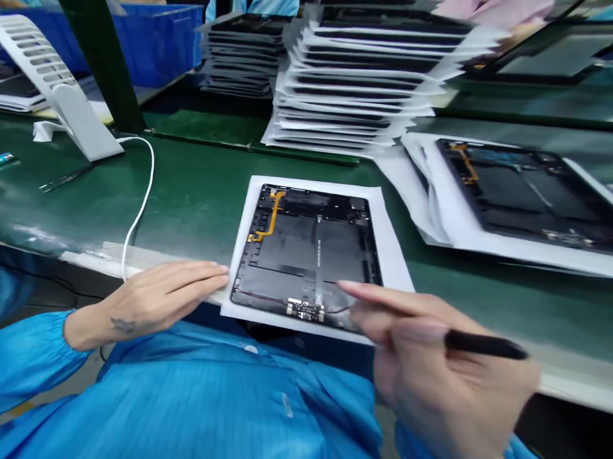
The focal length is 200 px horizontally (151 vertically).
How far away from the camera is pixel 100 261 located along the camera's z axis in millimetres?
166

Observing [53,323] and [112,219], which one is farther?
[112,219]

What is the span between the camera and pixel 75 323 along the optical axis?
0.12 m

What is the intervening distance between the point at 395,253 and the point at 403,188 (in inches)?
5.66

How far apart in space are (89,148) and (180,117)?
24.3 centimetres

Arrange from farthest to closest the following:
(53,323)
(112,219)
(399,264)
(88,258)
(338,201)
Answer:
(338,201)
(399,264)
(112,219)
(88,258)
(53,323)

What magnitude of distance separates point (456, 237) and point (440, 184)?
11.0 centimetres

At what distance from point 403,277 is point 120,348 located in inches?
17.07

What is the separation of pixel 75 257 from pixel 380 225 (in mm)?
402

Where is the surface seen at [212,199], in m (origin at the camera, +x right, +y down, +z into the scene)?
(-0.133, -0.061, 0.285)

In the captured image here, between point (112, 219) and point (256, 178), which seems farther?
point (256, 178)

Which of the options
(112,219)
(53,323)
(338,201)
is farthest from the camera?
(338,201)

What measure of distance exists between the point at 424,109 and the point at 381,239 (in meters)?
0.25

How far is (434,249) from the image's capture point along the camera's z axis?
36.3 cm

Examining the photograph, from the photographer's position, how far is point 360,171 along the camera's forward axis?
0.45m

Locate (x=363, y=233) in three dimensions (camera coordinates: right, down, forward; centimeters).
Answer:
(6.6, 0.7, 33.7)

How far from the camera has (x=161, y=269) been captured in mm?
166

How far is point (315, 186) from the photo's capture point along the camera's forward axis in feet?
1.20

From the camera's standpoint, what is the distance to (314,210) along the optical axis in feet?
1.09

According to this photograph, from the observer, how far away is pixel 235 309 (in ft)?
0.68

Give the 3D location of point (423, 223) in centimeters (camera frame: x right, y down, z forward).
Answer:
(13.1, -1.2, 35.6)

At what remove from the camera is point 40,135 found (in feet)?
0.70

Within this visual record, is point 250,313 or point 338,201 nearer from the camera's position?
point 250,313
